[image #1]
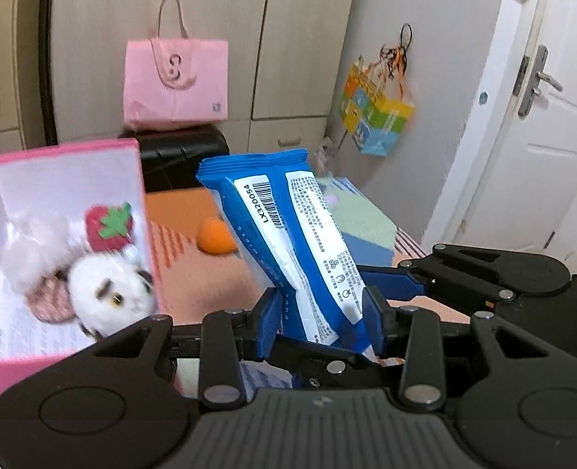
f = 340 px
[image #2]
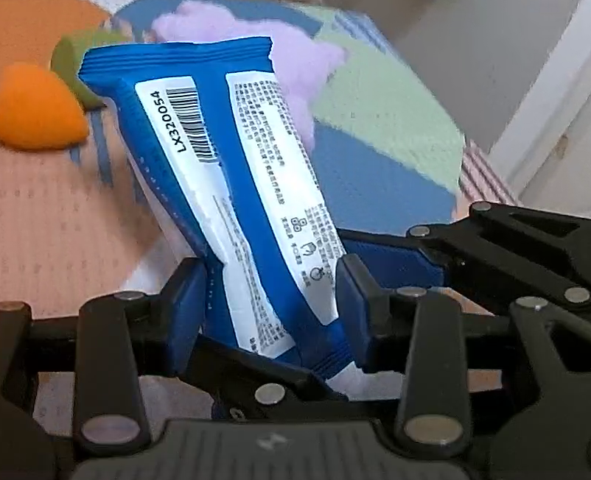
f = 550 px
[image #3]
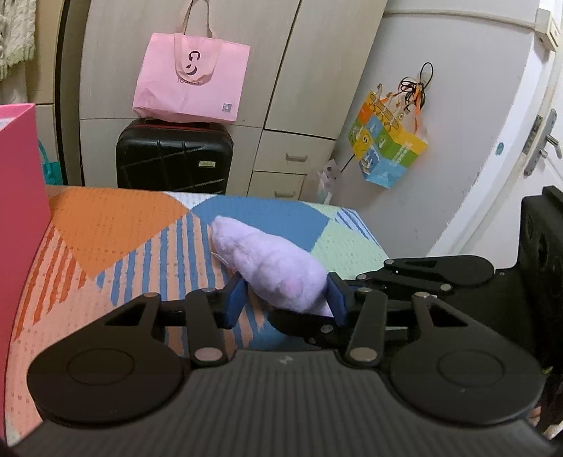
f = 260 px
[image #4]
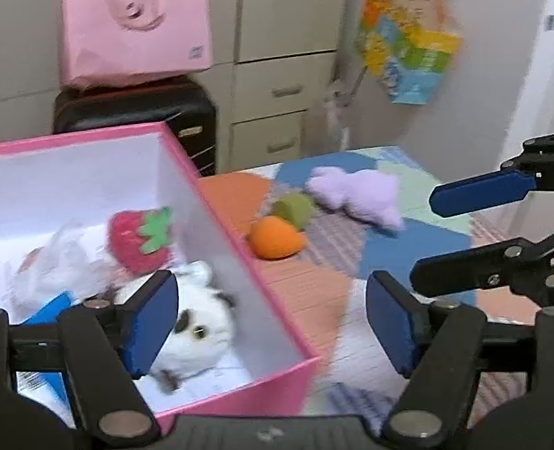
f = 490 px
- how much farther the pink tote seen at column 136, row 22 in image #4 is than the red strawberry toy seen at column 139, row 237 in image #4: 55.2 cm.
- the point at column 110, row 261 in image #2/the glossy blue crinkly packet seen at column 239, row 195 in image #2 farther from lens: The point at column 110, row 261 in image #2.
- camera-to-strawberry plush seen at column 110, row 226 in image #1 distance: 32.4 cm.
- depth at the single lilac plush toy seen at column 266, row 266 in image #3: 14.1 cm.
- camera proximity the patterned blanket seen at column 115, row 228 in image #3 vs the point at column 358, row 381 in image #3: The point at column 358, row 381 in image #3.
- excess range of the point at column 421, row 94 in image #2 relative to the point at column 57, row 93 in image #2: 15.7 cm.
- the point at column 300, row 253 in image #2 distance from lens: 17.0 cm.
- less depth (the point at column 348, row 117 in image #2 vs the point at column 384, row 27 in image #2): The point at column 348, row 117 in image #2.
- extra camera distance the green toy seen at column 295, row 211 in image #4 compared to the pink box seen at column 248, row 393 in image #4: 25.2 cm.
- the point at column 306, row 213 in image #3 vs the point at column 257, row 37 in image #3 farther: The point at column 257, row 37 in image #3.
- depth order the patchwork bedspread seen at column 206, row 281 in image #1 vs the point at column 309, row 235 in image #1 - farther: The patchwork bedspread seen at column 206, row 281 in image #1.
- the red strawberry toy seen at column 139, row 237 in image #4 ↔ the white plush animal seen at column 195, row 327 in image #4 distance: 10.5 cm.
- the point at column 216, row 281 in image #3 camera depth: 19.8 cm.
